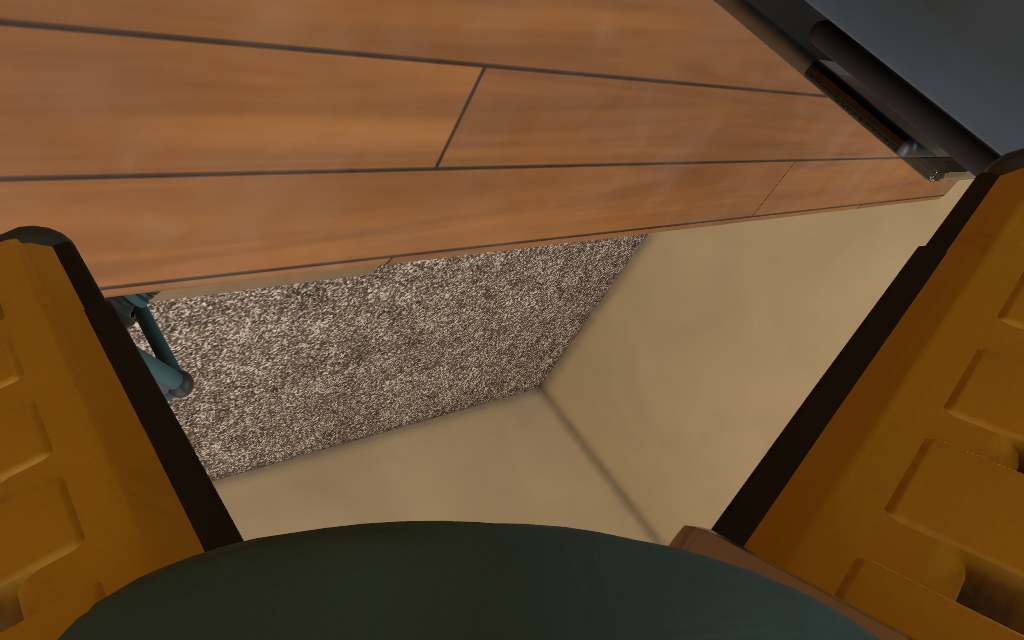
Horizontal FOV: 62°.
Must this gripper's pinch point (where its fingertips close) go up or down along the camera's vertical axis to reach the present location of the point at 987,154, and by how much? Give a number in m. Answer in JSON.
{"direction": "up", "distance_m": 0.033}

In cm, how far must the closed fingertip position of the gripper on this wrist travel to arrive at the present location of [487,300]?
232.9

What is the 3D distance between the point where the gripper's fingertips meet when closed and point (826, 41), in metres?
0.15

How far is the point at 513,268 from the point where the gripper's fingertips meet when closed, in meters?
2.28

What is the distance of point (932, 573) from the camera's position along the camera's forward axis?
0.198 feet

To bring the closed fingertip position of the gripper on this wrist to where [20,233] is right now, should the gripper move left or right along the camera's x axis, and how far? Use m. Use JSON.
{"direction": "left", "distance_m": 0.064}

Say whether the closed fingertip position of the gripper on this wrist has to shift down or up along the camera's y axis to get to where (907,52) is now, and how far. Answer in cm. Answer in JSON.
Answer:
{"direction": "up", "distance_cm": 5.5}

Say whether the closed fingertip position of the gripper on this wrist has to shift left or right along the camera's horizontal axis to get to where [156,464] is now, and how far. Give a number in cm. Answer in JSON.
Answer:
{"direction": "left", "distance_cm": 3.3}

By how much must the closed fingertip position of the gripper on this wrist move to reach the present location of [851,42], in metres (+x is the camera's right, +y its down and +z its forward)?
(0.086, -0.066, 0.100)

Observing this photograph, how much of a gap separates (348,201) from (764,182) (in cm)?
39.8

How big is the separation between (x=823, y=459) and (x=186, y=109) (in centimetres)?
30.0

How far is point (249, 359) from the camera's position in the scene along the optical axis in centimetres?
198.5

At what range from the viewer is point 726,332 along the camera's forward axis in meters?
2.58

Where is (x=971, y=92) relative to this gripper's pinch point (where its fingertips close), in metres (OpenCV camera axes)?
(0.098, -0.044, 0.065)

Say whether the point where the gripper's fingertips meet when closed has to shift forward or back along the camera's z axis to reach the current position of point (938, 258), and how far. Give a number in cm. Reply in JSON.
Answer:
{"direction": "back", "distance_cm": 2.9}

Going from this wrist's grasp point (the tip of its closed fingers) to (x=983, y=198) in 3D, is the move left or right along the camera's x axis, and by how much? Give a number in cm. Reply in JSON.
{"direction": "right", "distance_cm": 5.3}

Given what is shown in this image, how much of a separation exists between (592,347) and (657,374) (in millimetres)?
278

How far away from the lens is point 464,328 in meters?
2.49

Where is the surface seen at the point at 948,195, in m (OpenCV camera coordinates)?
(1.063, -0.303, 2.087)

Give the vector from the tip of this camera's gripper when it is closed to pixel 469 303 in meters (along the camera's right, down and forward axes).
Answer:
(-0.119, -0.041, 2.279)
